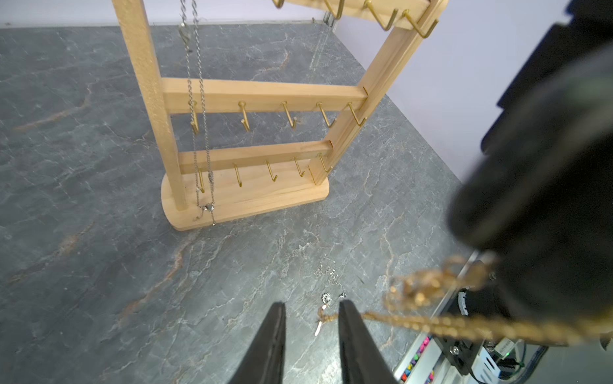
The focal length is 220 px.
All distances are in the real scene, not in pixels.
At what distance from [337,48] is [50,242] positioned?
71.0 centimetres

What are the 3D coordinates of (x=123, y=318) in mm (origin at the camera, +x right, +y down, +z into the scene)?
(-196, 126, 241)

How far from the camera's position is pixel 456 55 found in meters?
0.522

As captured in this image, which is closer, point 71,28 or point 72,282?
point 72,282

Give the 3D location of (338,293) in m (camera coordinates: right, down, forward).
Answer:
(0.047, 0.139, 0.328)

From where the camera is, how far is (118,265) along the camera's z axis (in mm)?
259

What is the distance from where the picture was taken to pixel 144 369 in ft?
0.752

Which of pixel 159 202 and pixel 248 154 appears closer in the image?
pixel 248 154

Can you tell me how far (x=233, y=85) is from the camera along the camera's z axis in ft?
0.623

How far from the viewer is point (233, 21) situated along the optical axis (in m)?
0.543

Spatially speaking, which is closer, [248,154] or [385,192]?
[248,154]

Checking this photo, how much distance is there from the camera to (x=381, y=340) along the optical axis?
0.320m

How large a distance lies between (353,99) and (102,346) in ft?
1.163

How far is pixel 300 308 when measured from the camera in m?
0.302

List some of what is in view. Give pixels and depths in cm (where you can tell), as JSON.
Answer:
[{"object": "gold necklace", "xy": [429, 323]}, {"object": "table", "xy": [92, 164], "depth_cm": 29.6}, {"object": "hook", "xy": [390, 19]}, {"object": "silver chain", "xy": [203, 91]}]

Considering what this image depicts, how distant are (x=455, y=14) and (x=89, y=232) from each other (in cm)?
77.1

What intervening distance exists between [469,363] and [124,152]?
58.9cm

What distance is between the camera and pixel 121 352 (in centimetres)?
22.9
